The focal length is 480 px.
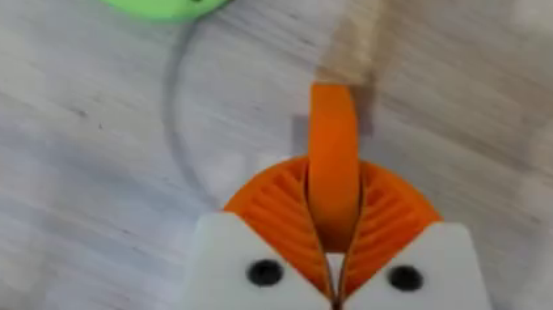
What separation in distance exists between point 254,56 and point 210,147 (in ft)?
0.185

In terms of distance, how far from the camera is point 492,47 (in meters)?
0.220

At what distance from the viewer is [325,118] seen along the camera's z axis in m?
0.192

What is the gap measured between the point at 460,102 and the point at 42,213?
24.7 centimetres

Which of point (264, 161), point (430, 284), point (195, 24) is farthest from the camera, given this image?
point (264, 161)

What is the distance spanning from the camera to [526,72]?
0.221 m

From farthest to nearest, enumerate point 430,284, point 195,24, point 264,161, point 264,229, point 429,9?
point 264,161 → point 195,24 → point 429,9 → point 264,229 → point 430,284

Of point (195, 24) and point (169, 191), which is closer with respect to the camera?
point (195, 24)

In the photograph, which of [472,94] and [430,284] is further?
[472,94]

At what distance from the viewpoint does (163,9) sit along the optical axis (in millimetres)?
218

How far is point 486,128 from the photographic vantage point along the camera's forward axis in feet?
0.774

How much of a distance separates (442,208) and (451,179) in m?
0.018

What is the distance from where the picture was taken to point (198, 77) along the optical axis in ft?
0.818

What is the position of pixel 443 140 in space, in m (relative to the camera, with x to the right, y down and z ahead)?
(0.087, -0.007, 0.242)

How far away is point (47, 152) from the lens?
28.1cm

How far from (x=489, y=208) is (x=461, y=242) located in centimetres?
11.5

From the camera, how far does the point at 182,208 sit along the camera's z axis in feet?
0.927

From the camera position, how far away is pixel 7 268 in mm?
320

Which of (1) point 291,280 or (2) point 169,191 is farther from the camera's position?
(2) point 169,191

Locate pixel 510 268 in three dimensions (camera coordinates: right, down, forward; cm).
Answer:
(13.5, 6.6, 26.6)

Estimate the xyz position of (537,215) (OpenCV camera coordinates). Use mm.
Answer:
(143, 33, 250)

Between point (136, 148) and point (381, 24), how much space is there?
0.147 m

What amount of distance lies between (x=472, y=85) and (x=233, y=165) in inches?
5.18
